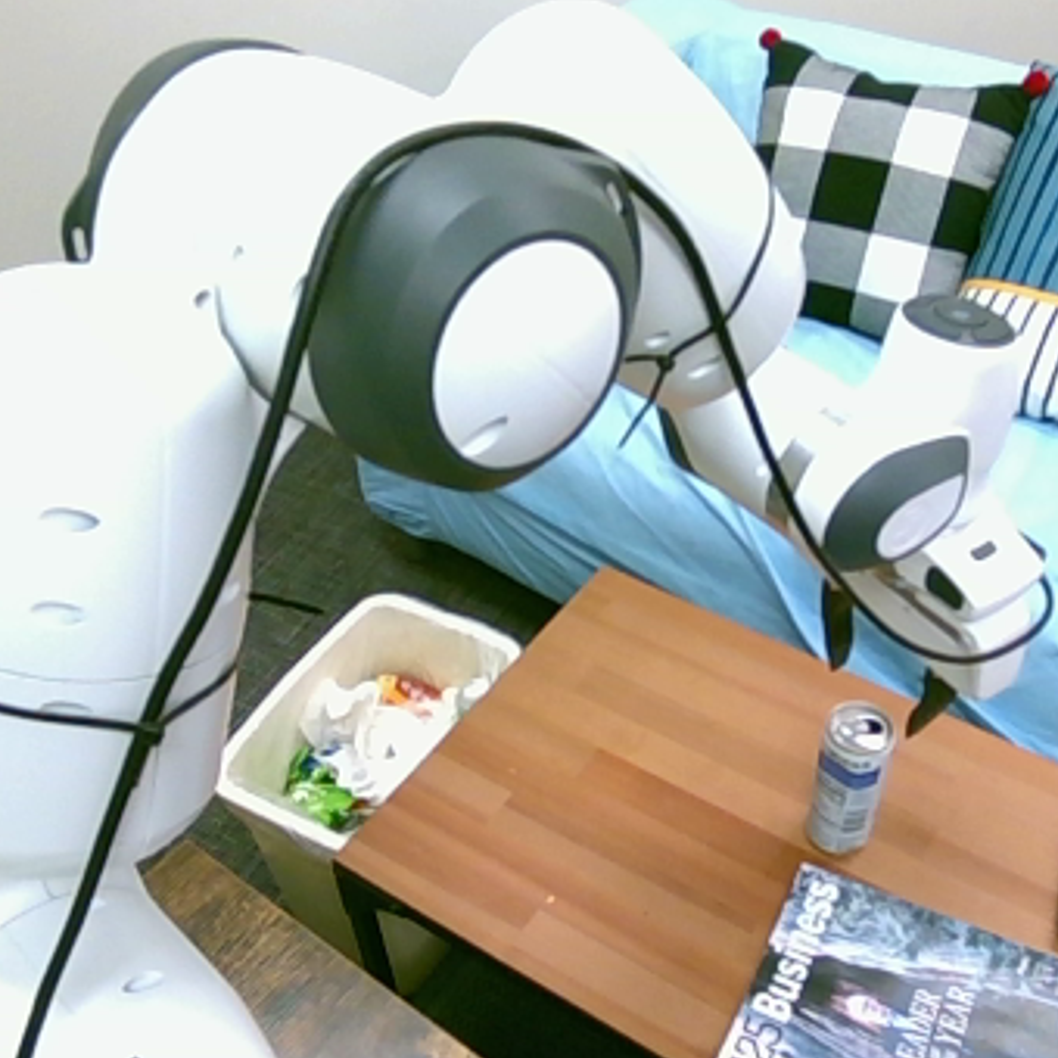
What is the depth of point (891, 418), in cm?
69.3
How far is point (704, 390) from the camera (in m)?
0.534
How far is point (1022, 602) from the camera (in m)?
0.803
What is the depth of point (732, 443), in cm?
73.6
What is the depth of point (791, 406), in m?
0.717
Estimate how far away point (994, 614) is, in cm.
79.5
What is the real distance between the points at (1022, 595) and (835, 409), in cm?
20.2
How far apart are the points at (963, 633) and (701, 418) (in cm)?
23.7
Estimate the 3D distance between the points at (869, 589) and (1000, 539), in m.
0.114
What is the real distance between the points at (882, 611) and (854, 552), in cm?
19.0
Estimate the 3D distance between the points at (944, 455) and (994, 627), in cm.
14.8
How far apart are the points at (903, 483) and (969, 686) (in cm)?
20.8
